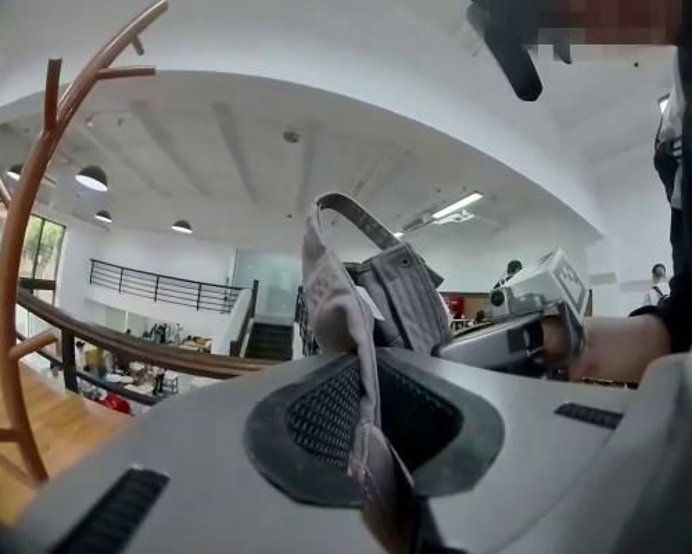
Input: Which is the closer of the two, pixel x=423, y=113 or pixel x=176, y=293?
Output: pixel x=423, y=113
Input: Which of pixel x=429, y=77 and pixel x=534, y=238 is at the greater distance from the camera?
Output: pixel x=534, y=238
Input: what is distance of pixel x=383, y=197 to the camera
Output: approximately 13.8 ft
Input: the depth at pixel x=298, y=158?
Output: approximately 10.8 ft
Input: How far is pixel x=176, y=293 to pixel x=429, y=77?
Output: approximately 23.8 ft
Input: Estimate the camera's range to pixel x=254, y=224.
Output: approximately 17.9 ft
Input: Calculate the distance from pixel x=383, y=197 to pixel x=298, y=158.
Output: approximately 6.3 ft
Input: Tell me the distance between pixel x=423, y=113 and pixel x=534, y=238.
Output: approximately 12.0 ft
